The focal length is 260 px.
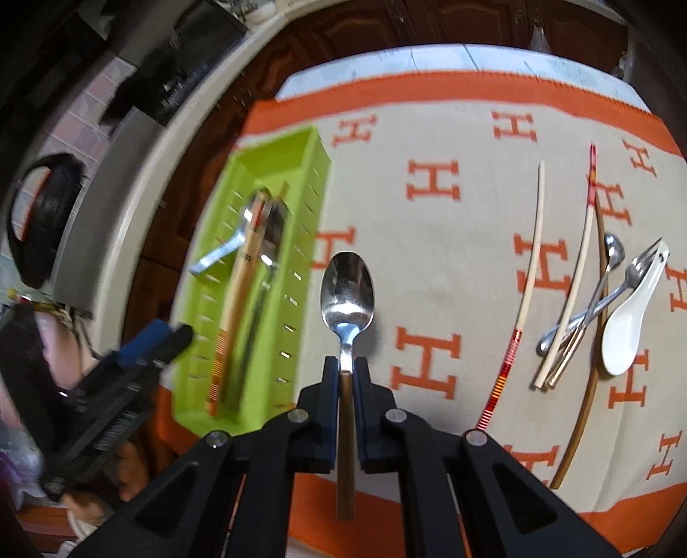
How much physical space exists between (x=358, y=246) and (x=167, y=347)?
0.166m

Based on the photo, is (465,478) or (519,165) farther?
(519,165)

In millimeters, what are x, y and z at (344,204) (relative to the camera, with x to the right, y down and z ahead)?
(0, -83, 231)

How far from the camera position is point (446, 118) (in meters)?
0.211

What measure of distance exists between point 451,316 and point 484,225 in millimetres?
75

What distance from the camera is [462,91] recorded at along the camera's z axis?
0.211m

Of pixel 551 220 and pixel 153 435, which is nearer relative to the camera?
pixel 551 220

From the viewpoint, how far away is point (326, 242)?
8.97 inches

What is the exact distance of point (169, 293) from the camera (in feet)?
1.227

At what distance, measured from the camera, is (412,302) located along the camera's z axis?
185 mm

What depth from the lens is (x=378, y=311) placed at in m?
0.194

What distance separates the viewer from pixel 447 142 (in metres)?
0.204

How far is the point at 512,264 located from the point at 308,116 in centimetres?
30.8

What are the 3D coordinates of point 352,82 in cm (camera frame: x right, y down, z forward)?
(1.2, -30.6, 28.5)

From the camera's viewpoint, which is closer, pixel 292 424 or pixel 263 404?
pixel 292 424

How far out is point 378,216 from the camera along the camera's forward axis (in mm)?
214

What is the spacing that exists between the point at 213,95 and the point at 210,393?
20.17 inches

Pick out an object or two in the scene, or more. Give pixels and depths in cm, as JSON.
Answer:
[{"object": "steel spoon", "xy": [349, 292], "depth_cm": 13.9}, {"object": "worktop cloth", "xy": [429, 240], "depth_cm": 19.1}]
